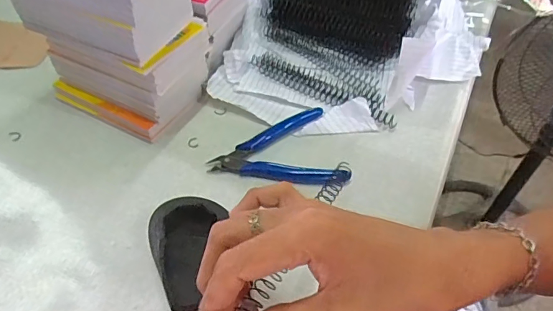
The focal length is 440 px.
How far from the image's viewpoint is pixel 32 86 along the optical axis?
0.461 meters

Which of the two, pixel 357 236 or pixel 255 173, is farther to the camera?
pixel 255 173

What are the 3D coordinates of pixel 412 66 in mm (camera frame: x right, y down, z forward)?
(125, -82, 402)

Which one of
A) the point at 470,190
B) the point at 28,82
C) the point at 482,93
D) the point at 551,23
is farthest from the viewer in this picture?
the point at 482,93

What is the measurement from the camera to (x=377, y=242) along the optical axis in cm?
21.2

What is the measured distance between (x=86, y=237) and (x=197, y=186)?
0.098 meters

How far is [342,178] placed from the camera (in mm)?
382

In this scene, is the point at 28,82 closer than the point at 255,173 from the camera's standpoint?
No

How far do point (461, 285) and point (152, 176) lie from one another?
27.2 centimetres

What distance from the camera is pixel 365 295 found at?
210mm

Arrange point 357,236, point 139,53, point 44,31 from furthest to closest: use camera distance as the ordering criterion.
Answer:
1. point 44,31
2. point 139,53
3. point 357,236

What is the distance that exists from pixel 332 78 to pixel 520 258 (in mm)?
274

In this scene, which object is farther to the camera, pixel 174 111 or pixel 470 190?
pixel 470 190

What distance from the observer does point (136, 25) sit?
32.8cm

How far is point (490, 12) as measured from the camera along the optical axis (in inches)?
21.28

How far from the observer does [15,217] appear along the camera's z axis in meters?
0.361

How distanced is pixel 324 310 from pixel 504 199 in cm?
95.4

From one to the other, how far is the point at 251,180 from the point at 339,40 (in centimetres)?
21.0

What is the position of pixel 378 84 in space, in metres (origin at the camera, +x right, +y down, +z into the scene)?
(0.108, -0.075, 0.460)

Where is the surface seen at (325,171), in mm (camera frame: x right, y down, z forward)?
(43, 14, 382)

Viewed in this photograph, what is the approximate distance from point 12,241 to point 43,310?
0.069m

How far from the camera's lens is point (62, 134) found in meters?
0.422

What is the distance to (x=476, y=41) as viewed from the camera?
0.482 m
